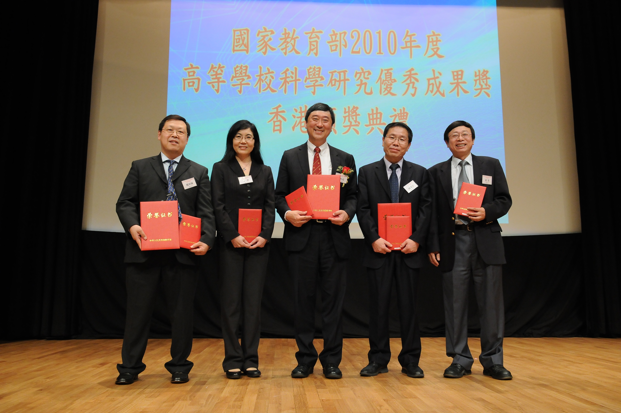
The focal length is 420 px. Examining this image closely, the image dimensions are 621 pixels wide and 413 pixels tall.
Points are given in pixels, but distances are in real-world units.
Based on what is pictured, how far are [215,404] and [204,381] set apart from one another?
19.9 inches

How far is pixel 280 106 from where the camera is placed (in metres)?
4.31

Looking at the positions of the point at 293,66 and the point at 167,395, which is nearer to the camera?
the point at 167,395

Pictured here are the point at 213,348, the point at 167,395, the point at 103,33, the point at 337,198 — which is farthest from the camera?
the point at 103,33

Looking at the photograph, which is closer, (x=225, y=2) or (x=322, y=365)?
(x=322, y=365)

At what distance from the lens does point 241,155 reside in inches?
107

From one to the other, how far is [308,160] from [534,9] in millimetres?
3846

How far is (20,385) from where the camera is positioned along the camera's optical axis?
7.56 ft

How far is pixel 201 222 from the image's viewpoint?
2570mm

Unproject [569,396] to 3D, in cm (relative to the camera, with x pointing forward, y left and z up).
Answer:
(211, -131, -96)

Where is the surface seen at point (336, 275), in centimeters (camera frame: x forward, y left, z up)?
(260, -16, -43)

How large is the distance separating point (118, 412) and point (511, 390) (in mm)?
1955

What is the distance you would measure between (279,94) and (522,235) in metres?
3.02

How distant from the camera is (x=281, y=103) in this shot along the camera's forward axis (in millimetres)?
4312

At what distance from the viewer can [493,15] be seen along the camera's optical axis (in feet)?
15.1

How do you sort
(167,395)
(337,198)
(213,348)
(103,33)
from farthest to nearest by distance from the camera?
(103,33)
(213,348)
(337,198)
(167,395)

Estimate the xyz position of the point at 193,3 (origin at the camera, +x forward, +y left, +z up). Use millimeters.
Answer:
(4445, 1239, 2156)

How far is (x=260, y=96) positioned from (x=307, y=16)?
1.02m

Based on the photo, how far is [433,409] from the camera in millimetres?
1878

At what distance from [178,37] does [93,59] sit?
0.94 metres

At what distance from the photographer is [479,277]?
2680mm

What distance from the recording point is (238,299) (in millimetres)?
2578

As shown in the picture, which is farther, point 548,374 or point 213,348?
point 213,348
